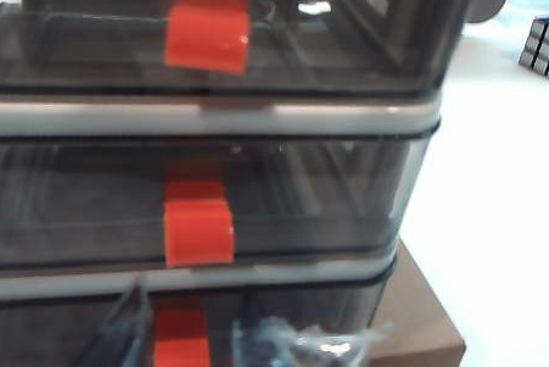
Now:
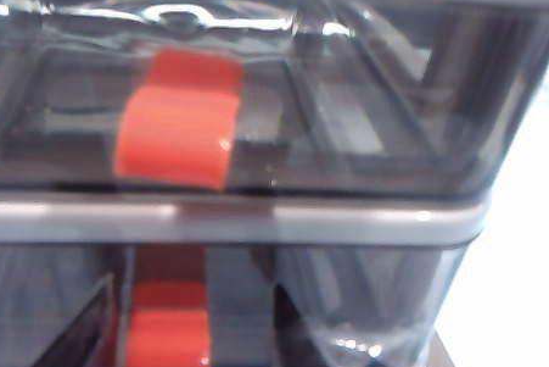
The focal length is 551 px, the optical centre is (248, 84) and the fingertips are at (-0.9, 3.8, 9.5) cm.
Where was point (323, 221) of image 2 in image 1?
[315, 114]
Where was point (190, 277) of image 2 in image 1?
[209, 177]
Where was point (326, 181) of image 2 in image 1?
[315, 84]
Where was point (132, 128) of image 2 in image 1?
[175, 28]
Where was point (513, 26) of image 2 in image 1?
out of view
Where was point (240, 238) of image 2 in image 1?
[251, 129]
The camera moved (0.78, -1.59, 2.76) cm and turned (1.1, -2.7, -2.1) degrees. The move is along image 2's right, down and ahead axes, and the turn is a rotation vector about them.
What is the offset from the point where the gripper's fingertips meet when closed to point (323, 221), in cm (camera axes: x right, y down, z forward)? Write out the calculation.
Same point in image 1: (315, 114)
Lens distortion: small
Without the rotation = (315, 114) rotated by (-1.1, 2.7, 2.1) degrees = (340, 128)
Shift in y = 128 - 221 = -93 px
Pixels from centre = 128 - 84 = 44 px
Depth = (focal length * move down - pixels from centre * move ahead) / shift = (551 * (-1.59) - 44 * 2.76) / (-93) = (-876.09 - 121.44) / (-93) = -997.53 / (-93) = 10.7 cm
Right of the camera = (x - centre x) * depth / focal length = (323 - 248) * 10.7 / 551 = 1.5 cm
Down from the camera = (y - centre y) * depth / focal length = (221 - 84) * 10.7 / 551 = 2.7 cm
From the fingertips = (right, down, depth) - fingertips = (1.5, 2.7, 10.7) - (-0.9, 3.8, 9.5) = (2.4, -1.1, 1.2) cm
If I closed now, would that point be between the fingertips? no
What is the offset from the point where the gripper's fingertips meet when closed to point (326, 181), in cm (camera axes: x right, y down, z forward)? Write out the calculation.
Same point in image 1: (315, 84)
Lens distortion: small
Without the rotation = (315, 84) rotated by (-1.1, 2.7, 2.1) degrees = (341, 98)
Shift in y = 98 - 181 = -83 px
Pixels from centre = 98 - 84 = 14 px
Depth = (focal length * move down - pixels from centre * move ahead) / shift = (551 * (-1.59) - 14 * 2.76) / (-83) = (-876.09 - 38.64) / (-83) = -914.73 / (-83) = 11.0 cm
Right of the camera = (x - centre x) * depth / focal length = (326 - 248) * 11.0 / 551 = 1.6 cm
Down from the camera = (y - centre y) * depth / focal length = (181 - 84) * 11.0 / 551 = 1.9 cm
From the fingertips = (right, down, depth) - fingertips = (1.6, 1.9, 11.0) - (-0.9, 3.8, 9.5) = (2.5, -1.9, 1.5) cm
If I closed now, would that point be between the fingertips? no
